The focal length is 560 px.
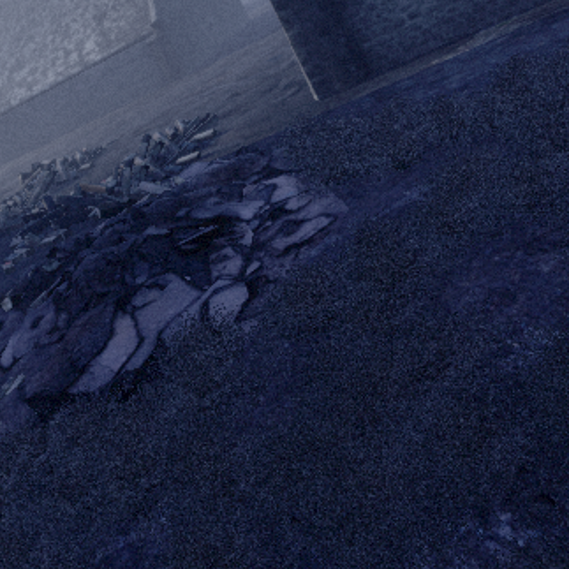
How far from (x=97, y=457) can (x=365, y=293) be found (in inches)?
118

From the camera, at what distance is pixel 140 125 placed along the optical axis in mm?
23289

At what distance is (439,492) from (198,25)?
34.8m

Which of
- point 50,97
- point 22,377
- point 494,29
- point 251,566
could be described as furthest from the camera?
point 50,97

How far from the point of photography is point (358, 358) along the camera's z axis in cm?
479

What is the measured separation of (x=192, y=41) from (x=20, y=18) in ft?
41.2

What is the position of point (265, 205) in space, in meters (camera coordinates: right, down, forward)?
(-0.31, -1.35, 9.16)

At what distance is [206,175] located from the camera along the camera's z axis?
10952 millimetres

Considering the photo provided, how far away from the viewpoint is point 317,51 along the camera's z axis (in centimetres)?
1242

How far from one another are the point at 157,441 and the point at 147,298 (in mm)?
2864

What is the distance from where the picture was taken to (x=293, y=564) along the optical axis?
4202 millimetres

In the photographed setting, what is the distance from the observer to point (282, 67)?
62.0 ft

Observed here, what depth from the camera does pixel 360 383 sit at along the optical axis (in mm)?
4706

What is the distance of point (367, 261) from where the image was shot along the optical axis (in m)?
6.21

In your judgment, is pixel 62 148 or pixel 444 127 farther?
pixel 62 148

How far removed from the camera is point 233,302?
6.98 metres

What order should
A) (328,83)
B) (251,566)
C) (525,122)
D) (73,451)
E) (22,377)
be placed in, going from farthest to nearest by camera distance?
1. (328,83)
2. (22,377)
3. (525,122)
4. (73,451)
5. (251,566)

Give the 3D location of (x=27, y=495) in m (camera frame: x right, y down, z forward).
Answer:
(-2.48, 1.98, 5.92)

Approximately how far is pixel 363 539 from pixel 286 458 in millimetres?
787

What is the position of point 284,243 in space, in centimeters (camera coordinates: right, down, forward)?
(1, -61, 780)

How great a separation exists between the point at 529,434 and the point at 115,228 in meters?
7.99

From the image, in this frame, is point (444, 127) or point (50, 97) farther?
point (50, 97)
